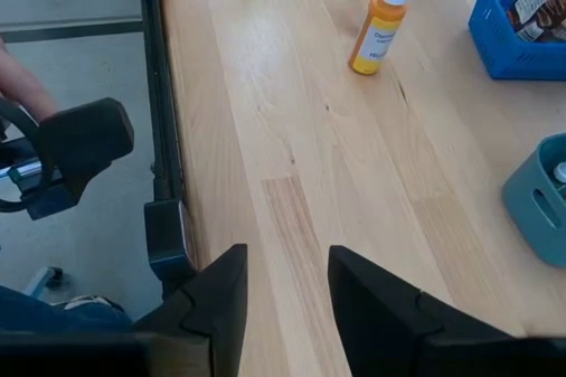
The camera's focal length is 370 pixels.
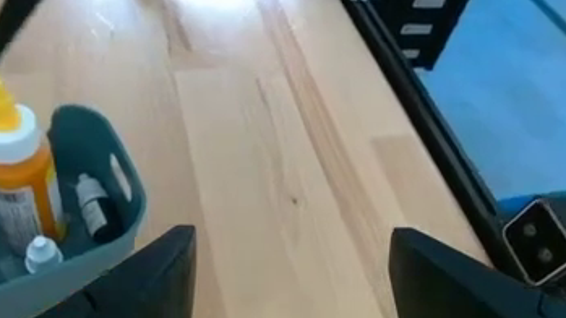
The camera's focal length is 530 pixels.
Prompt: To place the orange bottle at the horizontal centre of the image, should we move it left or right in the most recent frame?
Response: right

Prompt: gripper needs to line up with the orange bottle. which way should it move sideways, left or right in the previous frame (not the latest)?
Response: right

